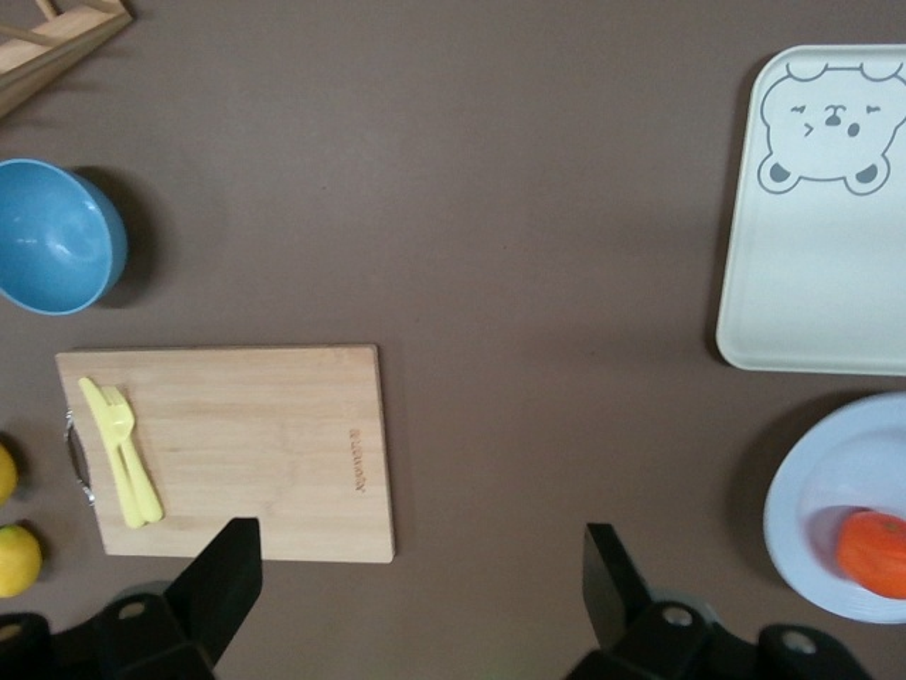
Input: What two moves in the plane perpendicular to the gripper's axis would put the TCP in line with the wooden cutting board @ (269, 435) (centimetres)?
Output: 18.1 centimetres to the left; 6.3 centimetres down.
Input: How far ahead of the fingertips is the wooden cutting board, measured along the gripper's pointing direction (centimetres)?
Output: About 38.7 centimetres.
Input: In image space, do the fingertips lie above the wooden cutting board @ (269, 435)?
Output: No.
